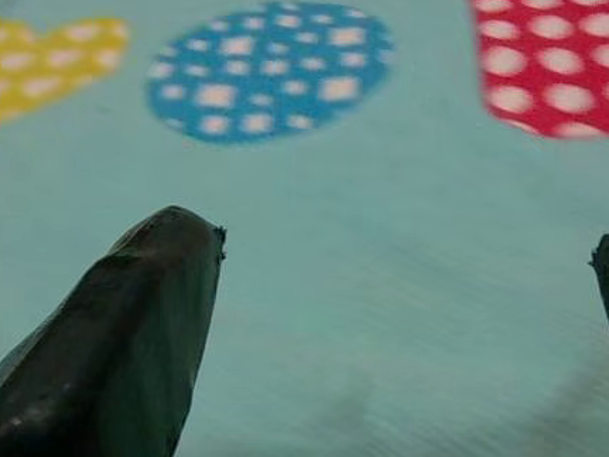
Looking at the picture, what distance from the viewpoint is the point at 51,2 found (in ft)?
1.31

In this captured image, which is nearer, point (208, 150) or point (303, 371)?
point (303, 371)

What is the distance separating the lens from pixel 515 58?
0.28m

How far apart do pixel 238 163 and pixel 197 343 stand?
173 millimetres

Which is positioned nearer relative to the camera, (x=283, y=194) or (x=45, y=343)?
(x=45, y=343)

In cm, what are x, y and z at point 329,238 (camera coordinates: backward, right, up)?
(-22.1, 1.0, -0.4)

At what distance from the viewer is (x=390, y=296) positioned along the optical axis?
0.20 metres

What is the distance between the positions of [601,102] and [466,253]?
0.361 ft

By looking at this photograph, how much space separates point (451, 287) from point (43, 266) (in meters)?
0.16

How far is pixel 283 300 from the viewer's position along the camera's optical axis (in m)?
0.20

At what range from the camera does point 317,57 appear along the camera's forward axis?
0.31m

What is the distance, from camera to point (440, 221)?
0.711 feet

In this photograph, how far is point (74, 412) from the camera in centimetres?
5.9

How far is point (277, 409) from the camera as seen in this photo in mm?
175

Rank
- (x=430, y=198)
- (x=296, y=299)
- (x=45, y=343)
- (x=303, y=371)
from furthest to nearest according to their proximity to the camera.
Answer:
(x=430, y=198) → (x=296, y=299) → (x=303, y=371) → (x=45, y=343)

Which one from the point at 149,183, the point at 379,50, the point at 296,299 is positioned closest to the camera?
the point at 296,299

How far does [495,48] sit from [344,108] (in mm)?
87

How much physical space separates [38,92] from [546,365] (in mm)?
289

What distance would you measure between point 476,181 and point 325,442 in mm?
118

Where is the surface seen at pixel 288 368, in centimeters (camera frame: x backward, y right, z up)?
(-18.4, -0.5, -4.4)

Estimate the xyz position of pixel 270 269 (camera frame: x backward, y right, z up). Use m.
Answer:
(-0.215, -0.012, -0.015)

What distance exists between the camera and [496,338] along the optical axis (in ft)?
0.58
